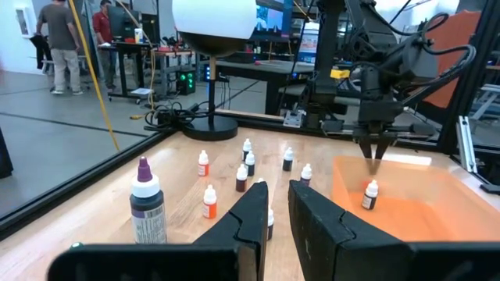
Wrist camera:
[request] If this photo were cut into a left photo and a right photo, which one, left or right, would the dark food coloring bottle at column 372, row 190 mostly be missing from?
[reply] Left.
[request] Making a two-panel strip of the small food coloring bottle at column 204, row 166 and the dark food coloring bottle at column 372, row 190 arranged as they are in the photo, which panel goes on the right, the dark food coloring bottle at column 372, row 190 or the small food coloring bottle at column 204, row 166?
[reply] The dark food coloring bottle.
